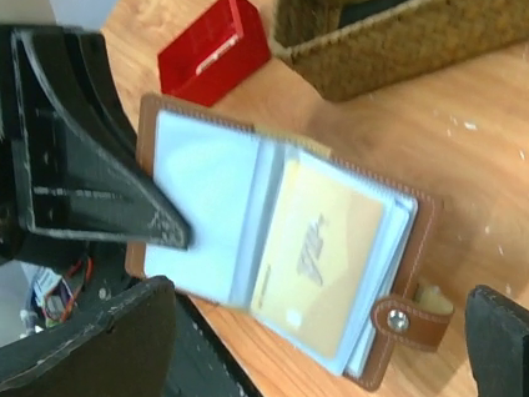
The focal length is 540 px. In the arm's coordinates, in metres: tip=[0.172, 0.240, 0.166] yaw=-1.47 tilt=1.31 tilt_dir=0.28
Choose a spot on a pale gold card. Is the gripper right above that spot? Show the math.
Pale gold card: pixel (325, 216)
Spot straight below the gripper: (497, 357)
Offset right in the picture ≈ -0.046 m
Offset up in the picture ≈ 0.057 m
Picture right, in the arm's axes = (cos(yaw), sin(yaw)) = (cos(-1.47), sin(-1.47)) = (0.101, -0.995)
Picture up, in the arm's axes = (-sin(yaw), cos(yaw)) = (0.995, 0.101)
Move = offset right × picture right + offset up × picture up = -0.046 × (0.101, -0.995) + 0.057 × (0.995, 0.101) = (0.052, 0.052) m
New position = tip + move = (0.172, 0.240) + (0.052, 0.052) = (0.224, 0.292) m
Distance to move = √(0.052² + 0.052²) = 0.074 m
Lined up (within 0.02 m)? 0.074 ≥ 0.02, so no
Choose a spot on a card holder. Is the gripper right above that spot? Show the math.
Card holder: pixel (218, 165)
Spot straight below the gripper: (497, 357)
Offset right in the picture ≈ -0.090 m
Offset up in the picture ≈ 0.084 m
Picture right, in the arm's axes = (cos(yaw), sin(yaw)) = (cos(-1.47), sin(-1.47)) = (0.101, -0.995)
Picture up, in the arm's axes = (-sin(yaw), cos(yaw)) = (0.995, 0.101)
Move = offset right × picture right + offset up × picture up = -0.090 × (0.101, -0.995) + 0.084 × (0.995, 0.101) = (0.074, 0.098) m
New position = tip + move = (0.172, 0.240) + (0.074, 0.098) = (0.246, 0.338) m
Distance to move = √(0.074² + 0.098²) = 0.123 m
Lined up (within 0.02 m)? 0.123 ≥ 0.02, so no
